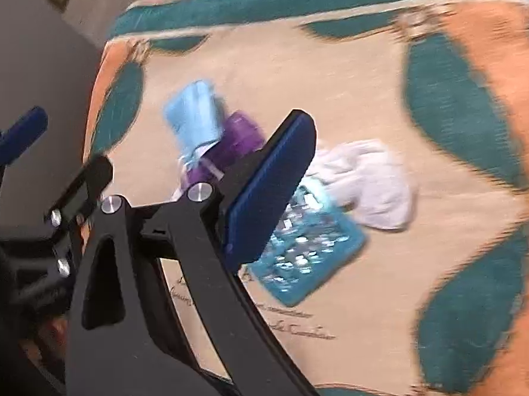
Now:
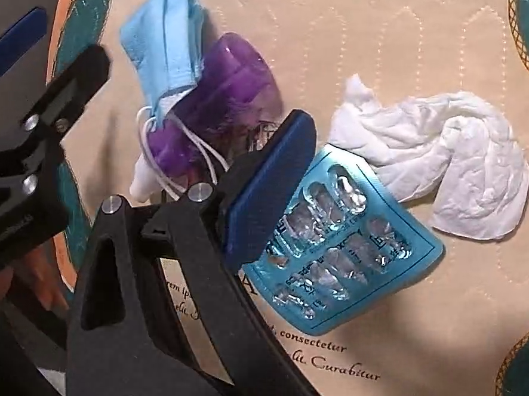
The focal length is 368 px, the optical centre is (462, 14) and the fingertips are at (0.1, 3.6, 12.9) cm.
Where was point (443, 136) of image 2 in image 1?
[360, 164]
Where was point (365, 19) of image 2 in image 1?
[317, 100]
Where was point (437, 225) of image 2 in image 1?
[359, 220]
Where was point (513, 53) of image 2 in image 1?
[403, 115]
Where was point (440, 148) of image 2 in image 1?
[358, 171]
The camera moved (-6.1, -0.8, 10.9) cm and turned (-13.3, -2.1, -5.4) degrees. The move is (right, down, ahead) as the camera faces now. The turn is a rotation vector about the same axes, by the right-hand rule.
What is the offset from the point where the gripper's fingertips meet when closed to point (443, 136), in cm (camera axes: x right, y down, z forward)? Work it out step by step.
Match in image 1: (360, 164)
Lens distortion: too large to triangulate
Depth by eye ≈ 13.8 cm
Right of the camera ≈ -0.7 cm
Down from the camera ≈ 4.8 cm
Offset = (right, down, depth) - fingertips = (-0.7, 4.8, 13.8) - (0.1, 3.6, 12.9) = (-0.8, 1.2, 0.9) cm
Is that point where the fingertips would close? maybe
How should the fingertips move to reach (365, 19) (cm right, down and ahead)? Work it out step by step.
Match in image 1: (317, 100)
Lens distortion: too large to triangulate
Depth by eye ≈ 17.1 cm
Right of the camera = (x - centre x) * depth / focal length = (365 - 462) * 17.1 / 368 = -4.5 cm
Down from the camera = (y - centre y) * depth / focal length = (19 - 14) * 17.1 / 368 = 0.2 cm
Offset = (right, down, depth) - fingertips = (-4.5, 0.2, 17.1) - (0.1, 3.6, 12.9) = (-4.6, -3.4, 4.2) cm
Is that point where the fingertips would close? no
